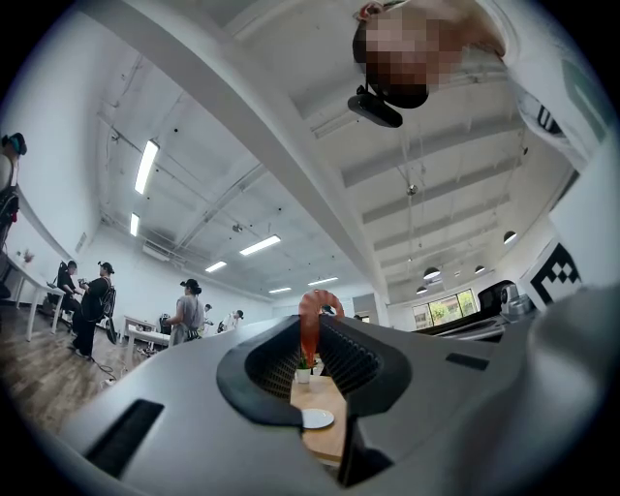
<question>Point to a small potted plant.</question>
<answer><303, 369></answer>
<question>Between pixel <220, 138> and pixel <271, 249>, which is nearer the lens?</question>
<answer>pixel <220, 138></answer>
